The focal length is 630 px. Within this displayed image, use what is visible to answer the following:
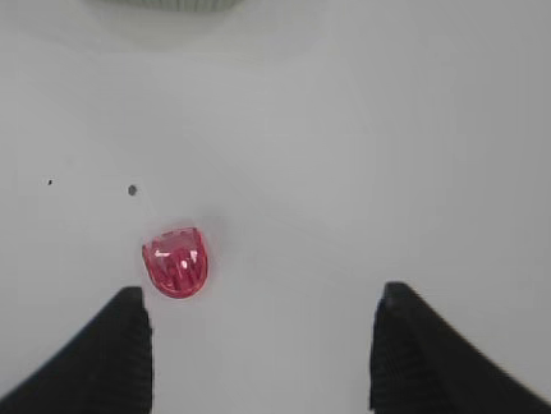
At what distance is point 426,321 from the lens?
102 mm

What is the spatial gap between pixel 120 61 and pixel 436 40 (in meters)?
0.21

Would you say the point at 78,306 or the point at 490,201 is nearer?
the point at 78,306

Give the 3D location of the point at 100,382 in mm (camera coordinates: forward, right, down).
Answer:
(86, -23, 23)

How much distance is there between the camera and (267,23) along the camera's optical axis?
0.41 metres

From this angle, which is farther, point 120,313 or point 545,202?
point 545,202

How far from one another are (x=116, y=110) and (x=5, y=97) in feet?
0.22

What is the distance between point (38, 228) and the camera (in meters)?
0.39

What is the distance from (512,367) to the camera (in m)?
0.42

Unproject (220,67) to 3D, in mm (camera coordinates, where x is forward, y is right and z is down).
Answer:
(406, -36, -92)

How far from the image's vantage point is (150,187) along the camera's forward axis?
397mm

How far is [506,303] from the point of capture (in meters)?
0.42

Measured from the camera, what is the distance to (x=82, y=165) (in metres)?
0.39

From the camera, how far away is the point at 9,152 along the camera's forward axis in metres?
0.39

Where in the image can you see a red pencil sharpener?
(175, 262)

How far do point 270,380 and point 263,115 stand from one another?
0.17 meters

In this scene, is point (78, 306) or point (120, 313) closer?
point (120, 313)

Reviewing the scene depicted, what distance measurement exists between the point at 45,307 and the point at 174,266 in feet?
0.27
